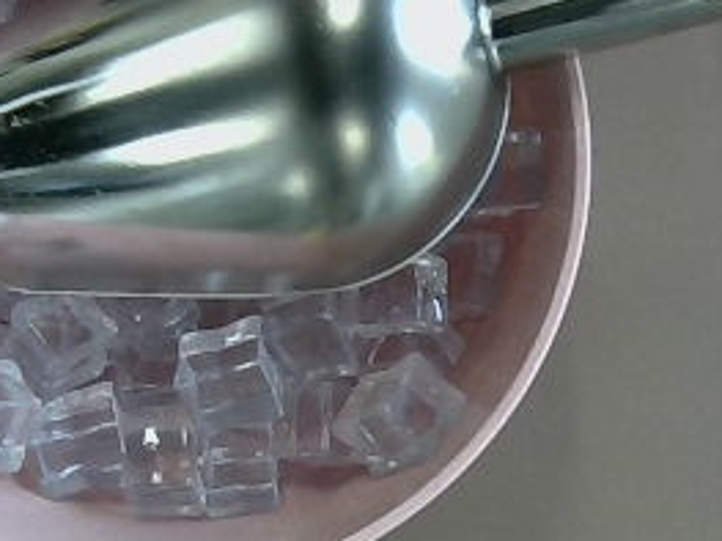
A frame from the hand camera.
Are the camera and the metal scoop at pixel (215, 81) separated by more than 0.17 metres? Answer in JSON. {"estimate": true}
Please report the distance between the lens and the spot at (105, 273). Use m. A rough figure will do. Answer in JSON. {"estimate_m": 0.31}
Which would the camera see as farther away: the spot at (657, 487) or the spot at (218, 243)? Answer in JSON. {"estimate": "spot at (657, 487)"}
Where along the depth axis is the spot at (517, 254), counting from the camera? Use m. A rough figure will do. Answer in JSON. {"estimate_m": 0.32}
